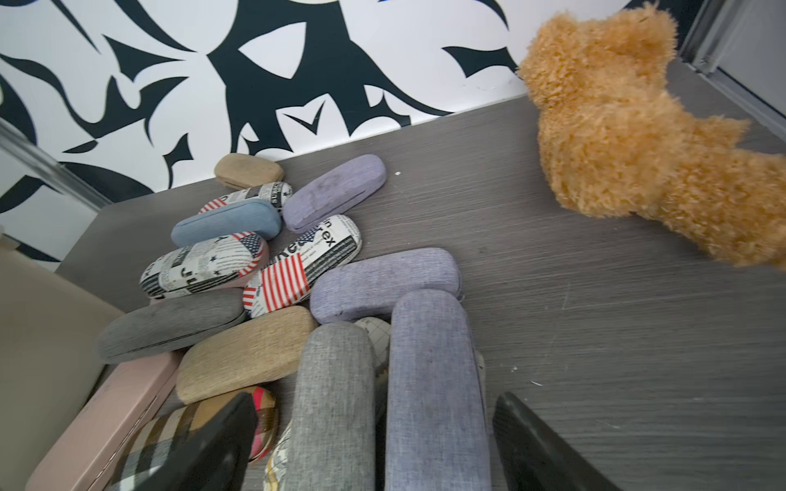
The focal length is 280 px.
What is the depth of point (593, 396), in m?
0.208
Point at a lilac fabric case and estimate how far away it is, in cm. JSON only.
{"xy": [434, 383], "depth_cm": 18.3}
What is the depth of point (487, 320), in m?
0.261
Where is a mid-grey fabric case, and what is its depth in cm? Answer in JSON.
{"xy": [334, 404], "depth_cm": 19.0}
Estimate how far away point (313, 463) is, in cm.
17.6
